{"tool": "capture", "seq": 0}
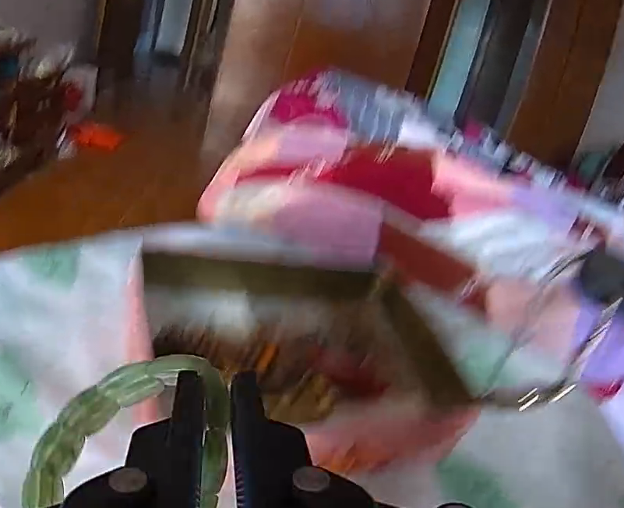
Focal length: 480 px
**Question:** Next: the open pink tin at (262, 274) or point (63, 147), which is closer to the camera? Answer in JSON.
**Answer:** {"result": "open pink tin at (262, 274)"}

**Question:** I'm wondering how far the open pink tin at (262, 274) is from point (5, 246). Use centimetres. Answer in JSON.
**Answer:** {"result_cm": 120.8}

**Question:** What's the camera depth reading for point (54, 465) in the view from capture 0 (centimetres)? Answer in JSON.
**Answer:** {"result_cm": 11.2}

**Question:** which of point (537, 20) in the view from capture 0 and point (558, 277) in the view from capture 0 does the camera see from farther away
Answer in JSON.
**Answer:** {"result": "point (537, 20) in the view from capture 0"}

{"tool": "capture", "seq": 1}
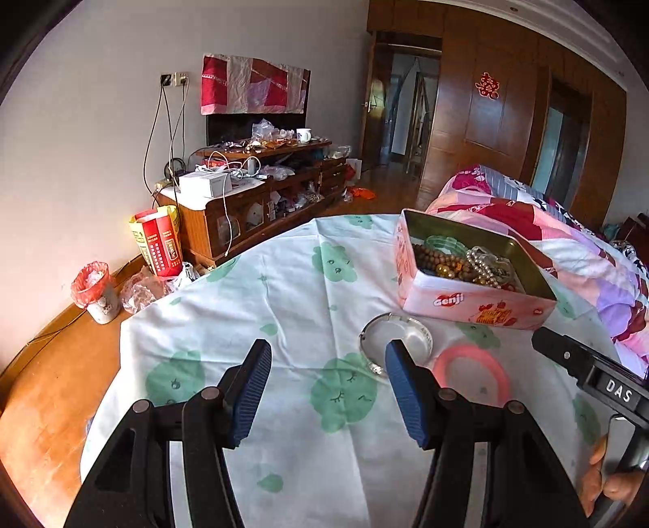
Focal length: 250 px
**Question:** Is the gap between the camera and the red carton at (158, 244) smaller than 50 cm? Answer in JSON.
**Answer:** {"result": false}

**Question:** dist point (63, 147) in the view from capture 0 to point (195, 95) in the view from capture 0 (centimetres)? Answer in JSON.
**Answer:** {"result_cm": 179.5}

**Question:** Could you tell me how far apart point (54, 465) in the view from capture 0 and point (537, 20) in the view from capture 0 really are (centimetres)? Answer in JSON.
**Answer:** {"result_cm": 339.0}

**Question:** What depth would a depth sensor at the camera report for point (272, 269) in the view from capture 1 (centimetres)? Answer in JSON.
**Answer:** {"result_cm": 24.9}

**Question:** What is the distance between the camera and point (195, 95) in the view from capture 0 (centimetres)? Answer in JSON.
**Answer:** {"result_cm": 349.9}

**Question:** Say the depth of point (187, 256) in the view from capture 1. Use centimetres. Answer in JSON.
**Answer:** {"result_cm": 117.1}

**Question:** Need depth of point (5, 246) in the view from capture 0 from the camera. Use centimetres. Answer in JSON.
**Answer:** {"result_cm": 119.6}

